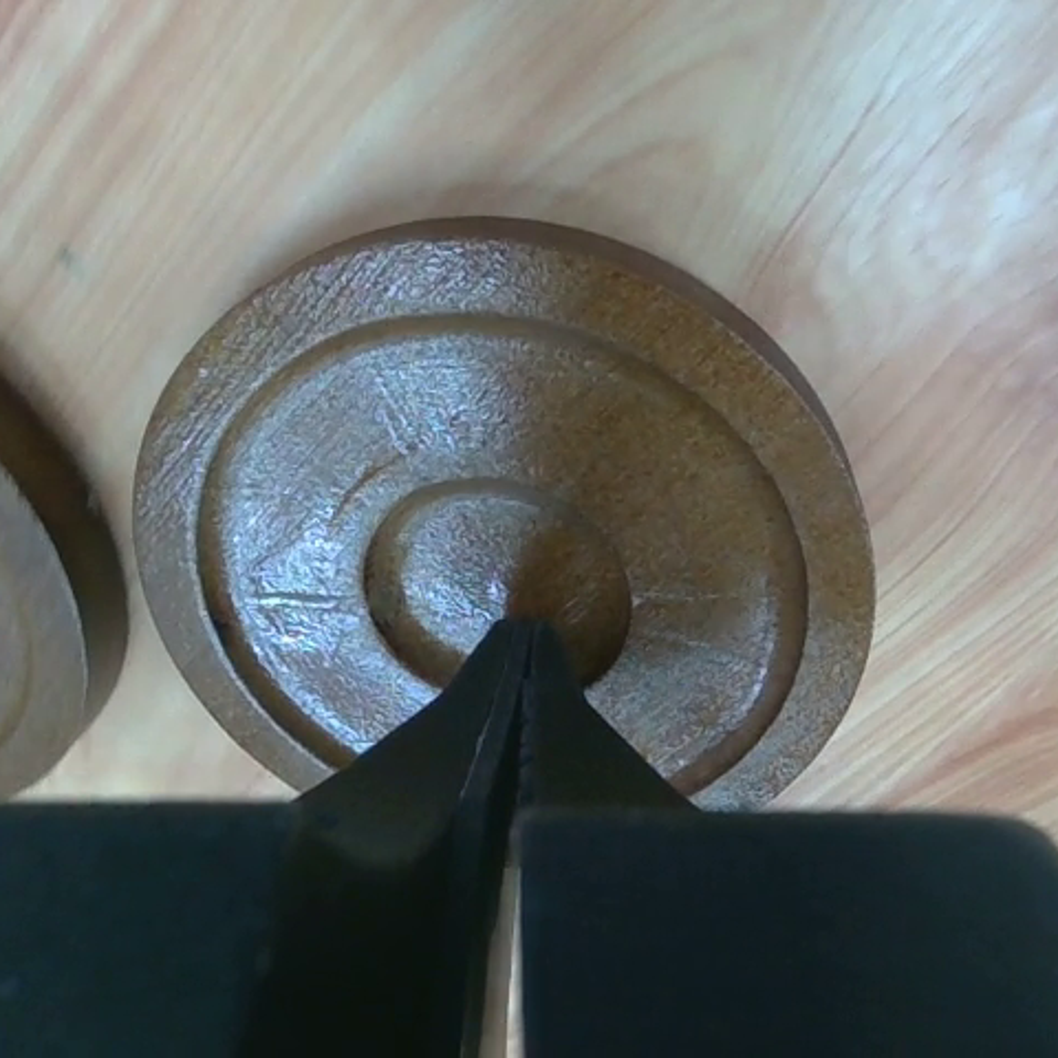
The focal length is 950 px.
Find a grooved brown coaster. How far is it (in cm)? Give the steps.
Pixel: (483, 428)
Opposite edges: (138, 491), (865, 522)
Apparent span = √((865 − 138)² + (522 − 491)²) = 728 px
Physical span ≈ 10.3 cm
Depth = focal length × physical span ÷ apparent span = 950 × 10.3 ÷ 728 = 13.4 cm
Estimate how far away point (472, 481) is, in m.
0.130
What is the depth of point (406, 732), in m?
0.099
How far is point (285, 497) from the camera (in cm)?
13.5
